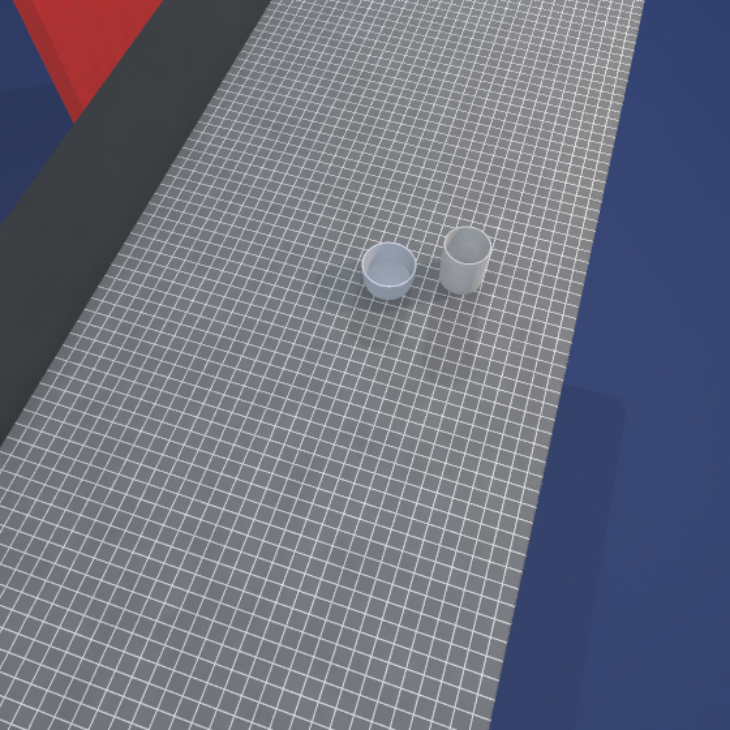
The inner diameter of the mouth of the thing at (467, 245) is 6.3 cm.
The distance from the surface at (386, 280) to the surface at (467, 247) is 13.0 cm.
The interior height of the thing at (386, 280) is 3.7 cm.
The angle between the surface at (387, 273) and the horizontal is 0 degrees.
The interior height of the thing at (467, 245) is 7.6 cm.
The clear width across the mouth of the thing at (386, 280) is 7.5 cm.
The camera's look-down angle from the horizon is 63 degrees.
